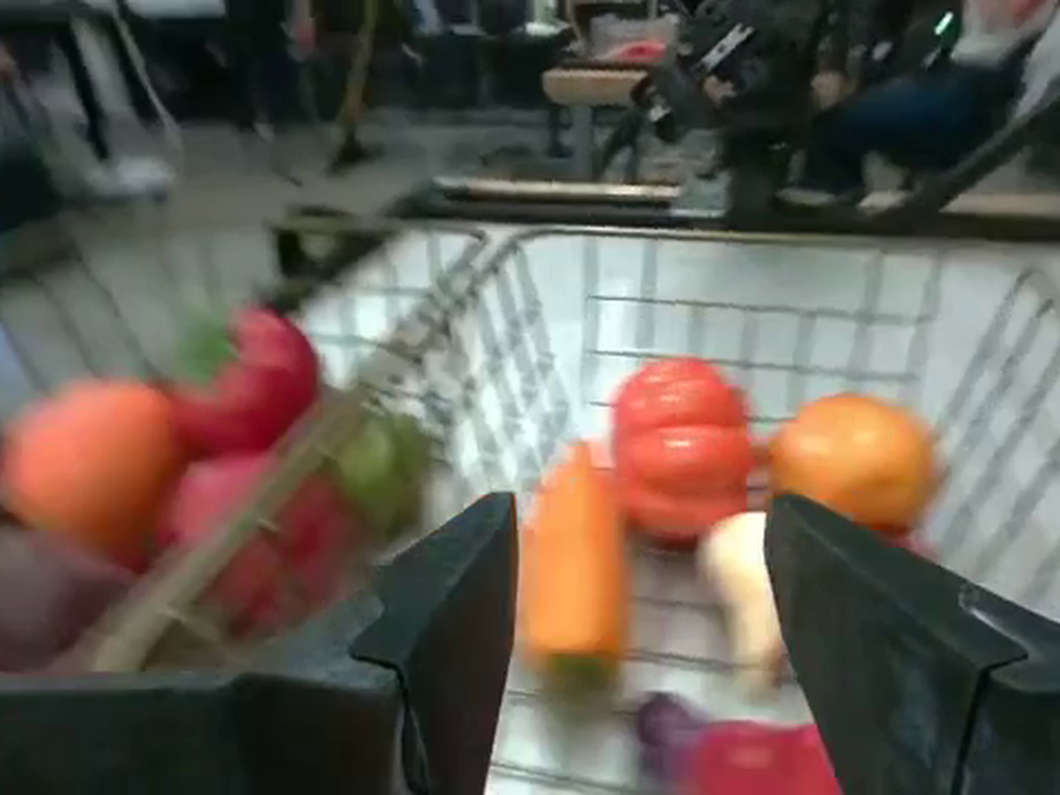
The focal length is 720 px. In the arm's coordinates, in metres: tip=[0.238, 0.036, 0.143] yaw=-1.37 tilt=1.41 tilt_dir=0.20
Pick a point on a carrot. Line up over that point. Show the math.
Carrot: pixel (575, 564)
Spot straight below the gripper: below the image
Offset right in the image ≈ -0.007 m
Offset up in the image ≈ 0.119 m
Image right, in the arm's axes = (cos(yaw), sin(yaw)) = (cos(-1.37), sin(-1.37)) = (0.199, -0.980)
Image up, in the arm's axes = (-sin(yaw), cos(yaw)) = (0.980, 0.199)
Move = offset right * image right + offset up * image up = -0.007 * (0.199, -0.980) + 0.119 * (0.980, 0.199) = (0.115, 0.031) m
Target = tip + move = (0.238, 0.036) + (0.115, 0.031) = (0.353, 0.067) m
Length of the move = sqrt(0.115^2 + 0.031^2) = 0.119 m
Lined up before the move (within 0.02 m)? 0.119 >= 0.02, so no
